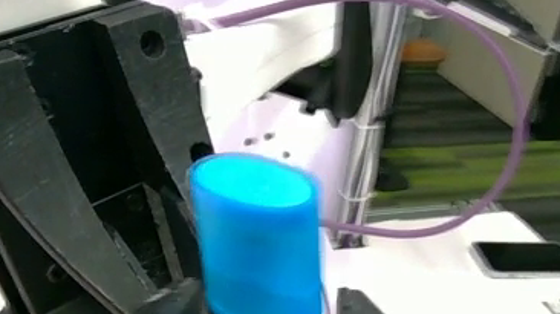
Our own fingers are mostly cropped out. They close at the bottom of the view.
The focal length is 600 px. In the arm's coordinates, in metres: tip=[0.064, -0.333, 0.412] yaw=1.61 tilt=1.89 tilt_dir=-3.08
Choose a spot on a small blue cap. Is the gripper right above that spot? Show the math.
Small blue cap: pixel (254, 204)
Spot straight below the gripper: below the picture
Gap right in the picture ~ -0.003 m
Gap up in the picture ~ -0.029 m, ignoring height (the point only appears above the landing spot because of the viewpoint)
Picture right, in the arm's axes = (cos(yaw), sin(yaw)) = (cos(1.61), sin(1.61)) = (-0.039, 0.999)
Picture up, in the arm's axes = (-sin(yaw), cos(yaw)) = (-0.999, -0.039)
Move = gap right * picture right + gap up * picture up = -0.003 * (-0.039, 0.999) + (-0.029) * (-0.999, -0.039) = (0.029, -0.002) m
Goal = tip + move = (0.064, -0.333) + (0.029, -0.002) = (0.093, -0.335) m
Length of the move = sqrt(0.029**2 + (-0.002)**2) = 0.029 m
Lined up (within 0.02 m)? 0.029 >= 0.02, so no
